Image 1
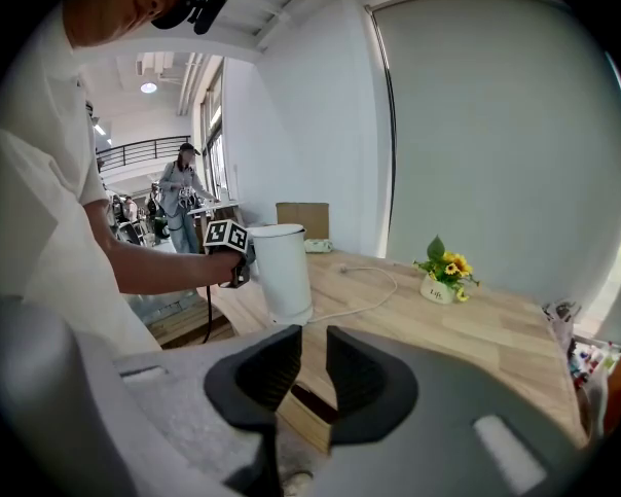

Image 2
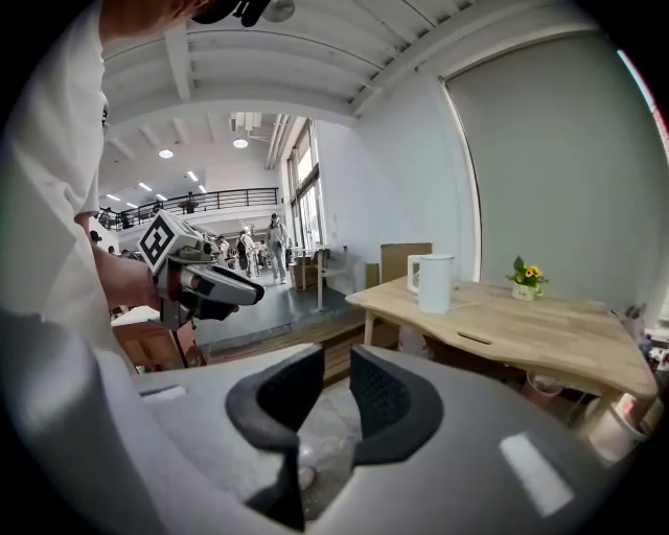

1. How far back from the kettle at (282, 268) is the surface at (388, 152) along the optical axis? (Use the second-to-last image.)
by 16.2 inches
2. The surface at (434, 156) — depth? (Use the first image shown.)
It's roughly 25.0 inches from the lens.
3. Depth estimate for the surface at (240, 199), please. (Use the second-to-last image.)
Depth: 83.6 inches.
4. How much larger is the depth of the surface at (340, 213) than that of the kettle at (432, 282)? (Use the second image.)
Approximately 73.7 inches.
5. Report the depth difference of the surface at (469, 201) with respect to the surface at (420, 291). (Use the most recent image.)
It's 8.8 inches farther away.
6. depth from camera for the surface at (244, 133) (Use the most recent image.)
The camera is 179.3 inches from the surface at (244, 133).
